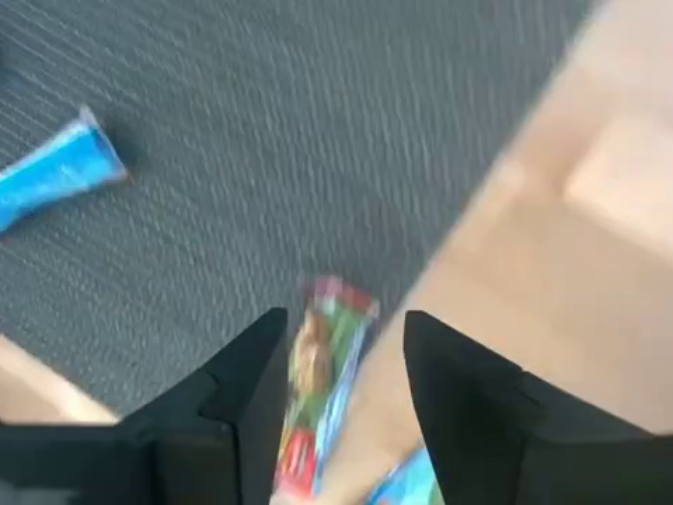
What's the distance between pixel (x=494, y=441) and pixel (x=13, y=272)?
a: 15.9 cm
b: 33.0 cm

b

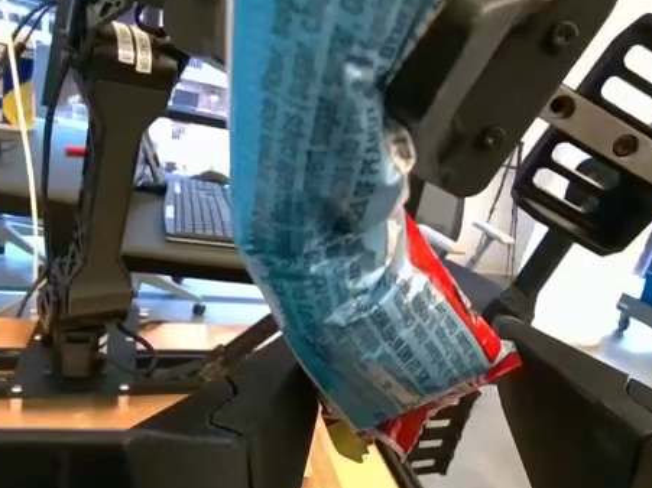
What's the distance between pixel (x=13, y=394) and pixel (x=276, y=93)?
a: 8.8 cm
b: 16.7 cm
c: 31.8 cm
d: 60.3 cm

d

